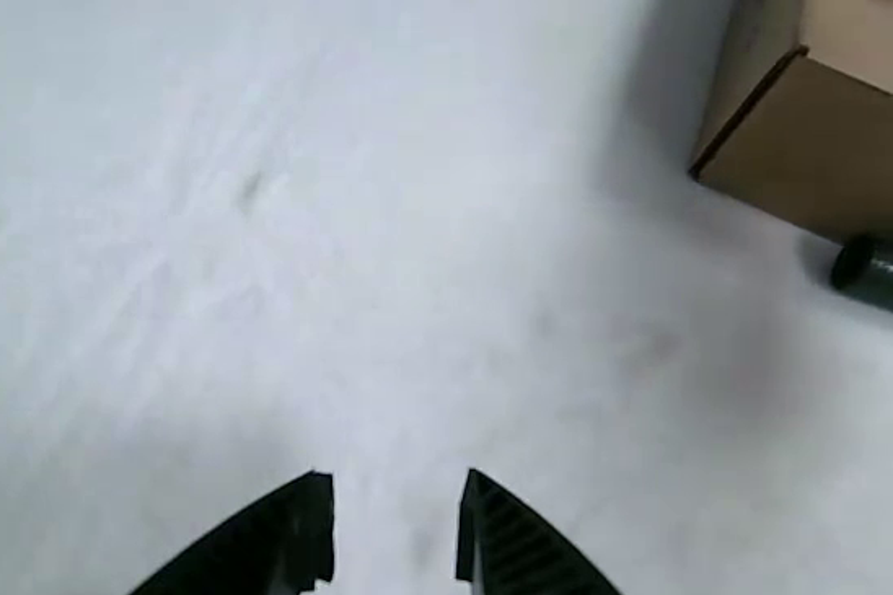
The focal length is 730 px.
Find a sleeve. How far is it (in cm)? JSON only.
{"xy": [864, 269], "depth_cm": 22.0}
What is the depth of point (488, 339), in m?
0.198
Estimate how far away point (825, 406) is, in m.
0.208
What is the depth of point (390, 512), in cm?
17.3
